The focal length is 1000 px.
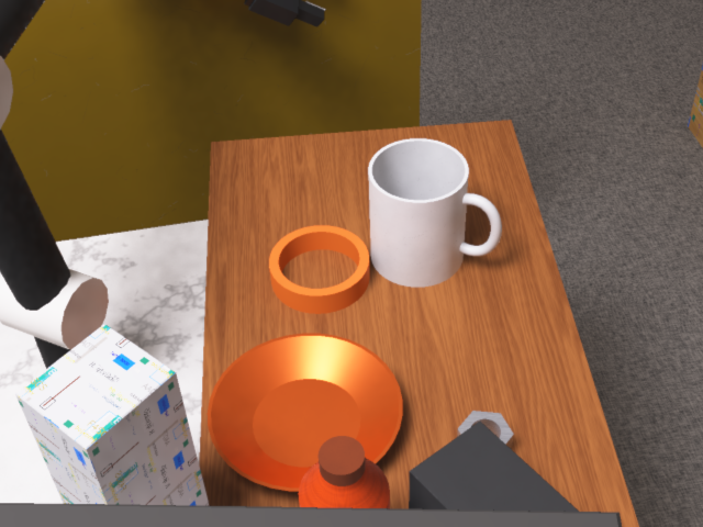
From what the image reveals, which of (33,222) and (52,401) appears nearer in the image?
(52,401)

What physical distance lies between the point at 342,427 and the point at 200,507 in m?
0.62

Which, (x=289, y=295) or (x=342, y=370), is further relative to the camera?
(x=289, y=295)

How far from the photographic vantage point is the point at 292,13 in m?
1.02

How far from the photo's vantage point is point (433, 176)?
95.6 cm

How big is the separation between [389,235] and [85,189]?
54.9cm

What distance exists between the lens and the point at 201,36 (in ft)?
3.86

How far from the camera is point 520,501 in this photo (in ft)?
2.28

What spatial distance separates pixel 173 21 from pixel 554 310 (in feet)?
1.83

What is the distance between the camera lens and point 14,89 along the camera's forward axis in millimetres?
1180

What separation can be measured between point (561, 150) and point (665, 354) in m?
0.58

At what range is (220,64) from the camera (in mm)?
1207

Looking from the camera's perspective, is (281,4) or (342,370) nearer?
(342,370)

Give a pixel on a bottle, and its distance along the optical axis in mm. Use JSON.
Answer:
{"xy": [344, 479], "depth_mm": 637}

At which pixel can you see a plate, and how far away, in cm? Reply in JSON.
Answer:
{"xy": [301, 406], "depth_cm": 84.4}

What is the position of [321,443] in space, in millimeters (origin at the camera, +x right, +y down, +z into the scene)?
(-25, 146, 818)

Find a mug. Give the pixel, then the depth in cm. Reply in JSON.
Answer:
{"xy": [422, 226], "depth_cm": 88.9}

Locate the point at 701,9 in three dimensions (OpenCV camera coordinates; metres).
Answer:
(0.893, -0.649, 2.561)

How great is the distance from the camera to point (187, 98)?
4.043 ft

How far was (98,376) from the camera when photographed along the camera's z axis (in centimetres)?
62.0
